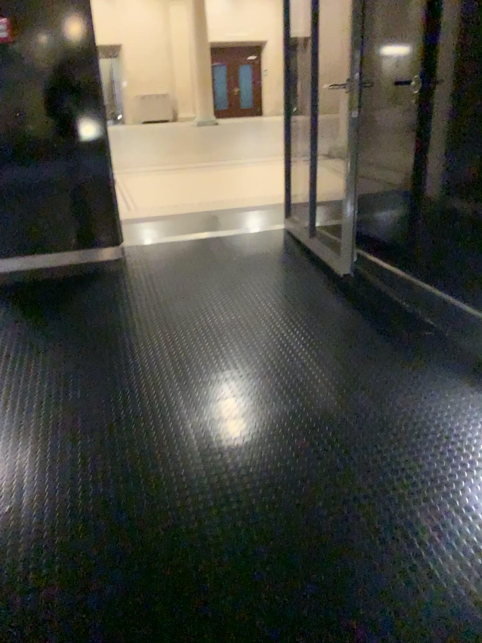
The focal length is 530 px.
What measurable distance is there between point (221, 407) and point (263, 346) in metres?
0.51

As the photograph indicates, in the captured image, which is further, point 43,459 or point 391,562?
point 43,459

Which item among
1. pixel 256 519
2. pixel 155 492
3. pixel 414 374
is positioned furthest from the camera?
pixel 414 374

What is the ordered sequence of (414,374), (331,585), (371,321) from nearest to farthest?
(331,585)
(414,374)
(371,321)

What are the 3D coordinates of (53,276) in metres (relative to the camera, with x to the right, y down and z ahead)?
(-1.21, -0.25, 3.45)

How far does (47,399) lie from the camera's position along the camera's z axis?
89.0 inches

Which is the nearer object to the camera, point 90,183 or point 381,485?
point 381,485

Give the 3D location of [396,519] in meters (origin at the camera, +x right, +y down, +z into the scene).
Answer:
(0.48, 0.63, 1.64)

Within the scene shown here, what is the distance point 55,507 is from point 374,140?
237 cm

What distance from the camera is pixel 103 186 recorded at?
12.0ft

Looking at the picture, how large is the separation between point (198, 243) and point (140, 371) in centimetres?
207

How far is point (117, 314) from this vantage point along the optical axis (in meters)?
2.95

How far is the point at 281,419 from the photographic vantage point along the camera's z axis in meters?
2.12

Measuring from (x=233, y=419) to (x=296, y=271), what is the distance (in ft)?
5.35

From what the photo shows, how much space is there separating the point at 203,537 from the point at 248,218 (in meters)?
3.32

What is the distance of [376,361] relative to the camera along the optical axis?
8.16 feet

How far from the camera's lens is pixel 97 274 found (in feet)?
11.4

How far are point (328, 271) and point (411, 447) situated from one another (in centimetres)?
175

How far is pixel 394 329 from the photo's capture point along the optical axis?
2.77 m

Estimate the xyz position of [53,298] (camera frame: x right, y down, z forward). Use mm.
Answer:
(-1111, -92, 3170)

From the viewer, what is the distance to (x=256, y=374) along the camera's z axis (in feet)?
7.93

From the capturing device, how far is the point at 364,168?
2.99 m
